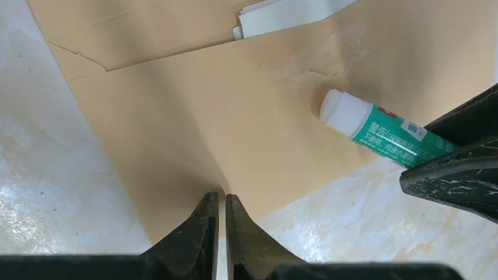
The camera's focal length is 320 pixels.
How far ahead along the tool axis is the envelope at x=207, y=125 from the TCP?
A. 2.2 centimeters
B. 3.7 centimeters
A. 2.2 centimeters
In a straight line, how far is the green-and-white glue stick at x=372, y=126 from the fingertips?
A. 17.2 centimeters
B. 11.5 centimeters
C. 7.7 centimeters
C. 7.7 centimeters
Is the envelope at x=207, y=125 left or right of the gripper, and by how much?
0.6 centimeters left
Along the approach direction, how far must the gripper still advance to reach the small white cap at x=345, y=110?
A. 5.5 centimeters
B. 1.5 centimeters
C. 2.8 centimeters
C. 2.8 centimeters
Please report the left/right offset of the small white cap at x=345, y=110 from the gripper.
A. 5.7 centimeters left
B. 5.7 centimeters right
B. 5.7 centimeters right
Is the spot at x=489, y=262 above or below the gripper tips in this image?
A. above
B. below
B. below
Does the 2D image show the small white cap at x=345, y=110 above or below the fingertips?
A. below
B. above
B. above
